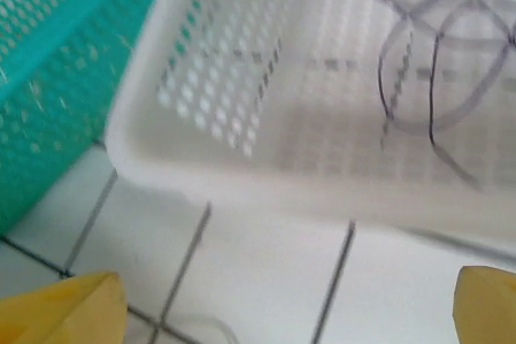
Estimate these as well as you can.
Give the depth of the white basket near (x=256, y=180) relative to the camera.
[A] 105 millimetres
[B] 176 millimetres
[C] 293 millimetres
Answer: B
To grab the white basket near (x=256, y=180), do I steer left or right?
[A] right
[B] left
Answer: B
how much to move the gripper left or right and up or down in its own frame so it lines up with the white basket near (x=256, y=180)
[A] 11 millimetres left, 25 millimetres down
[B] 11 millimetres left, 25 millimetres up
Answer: A
